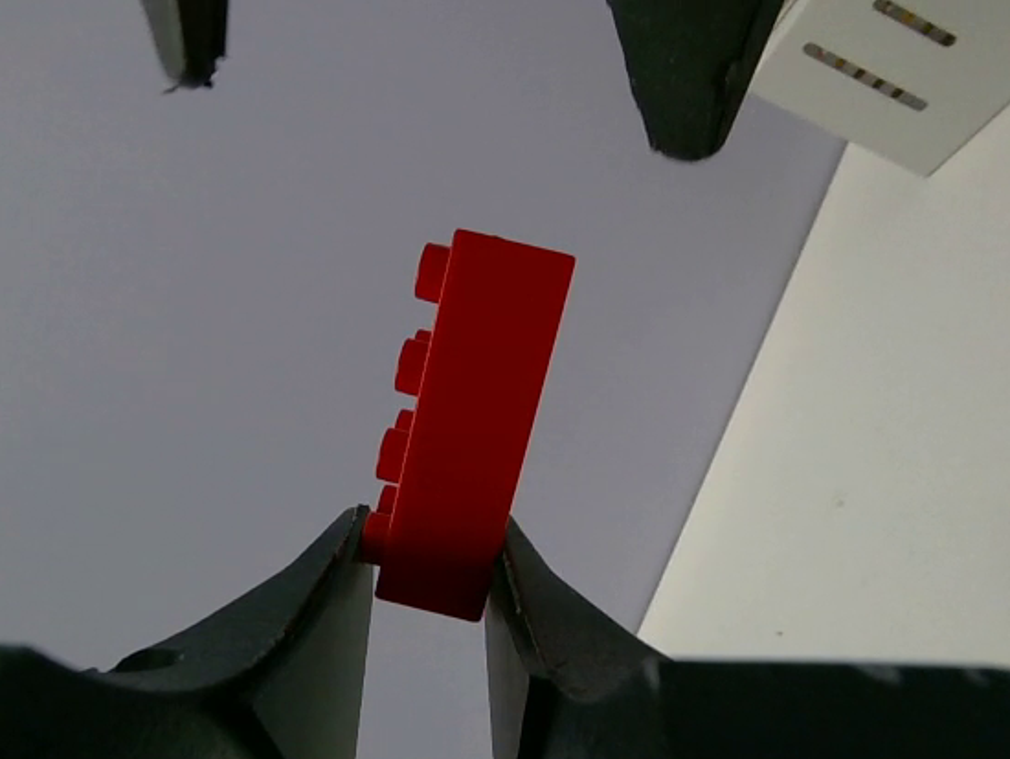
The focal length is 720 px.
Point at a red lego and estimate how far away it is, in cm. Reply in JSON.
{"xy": [450, 456], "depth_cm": 11.8}
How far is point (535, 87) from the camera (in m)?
0.486
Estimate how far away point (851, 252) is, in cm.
46.5
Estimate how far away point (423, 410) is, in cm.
11.7
